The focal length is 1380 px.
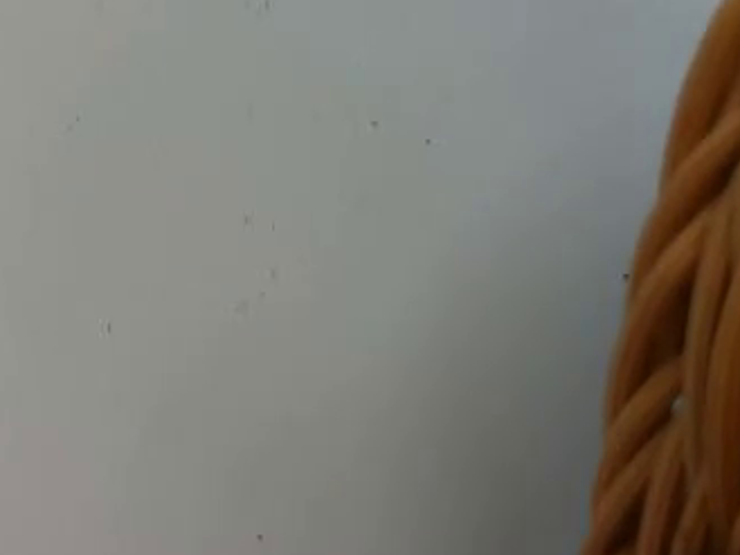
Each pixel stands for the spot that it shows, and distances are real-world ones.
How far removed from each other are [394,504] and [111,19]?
0.117m

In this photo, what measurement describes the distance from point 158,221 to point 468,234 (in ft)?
0.244

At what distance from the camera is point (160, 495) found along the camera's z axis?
0.790 ft

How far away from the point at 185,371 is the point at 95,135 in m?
0.045

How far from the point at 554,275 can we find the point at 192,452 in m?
0.096

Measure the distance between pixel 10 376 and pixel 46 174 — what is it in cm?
3.3

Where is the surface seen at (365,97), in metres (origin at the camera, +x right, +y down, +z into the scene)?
(-0.001, -0.033, 0.257)

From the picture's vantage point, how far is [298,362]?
0.840 feet

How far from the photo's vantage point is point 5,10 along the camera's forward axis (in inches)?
8.15

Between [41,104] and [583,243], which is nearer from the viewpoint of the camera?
[41,104]

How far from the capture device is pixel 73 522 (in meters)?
0.230

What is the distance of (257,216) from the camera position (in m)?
0.244

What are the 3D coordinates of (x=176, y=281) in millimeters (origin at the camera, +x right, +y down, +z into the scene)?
(-33, 1, 235)

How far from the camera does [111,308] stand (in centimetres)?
22.8

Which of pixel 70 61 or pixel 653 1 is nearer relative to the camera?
pixel 70 61

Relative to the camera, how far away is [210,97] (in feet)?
0.767

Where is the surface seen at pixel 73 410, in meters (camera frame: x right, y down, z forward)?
(-0.049, 0.022, 0.226)

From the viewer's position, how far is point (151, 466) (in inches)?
9.38

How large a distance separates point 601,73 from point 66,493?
0.145m

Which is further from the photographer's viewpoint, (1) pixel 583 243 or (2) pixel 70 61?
(1) pixel 583 243

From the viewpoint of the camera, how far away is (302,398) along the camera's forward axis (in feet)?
0.848
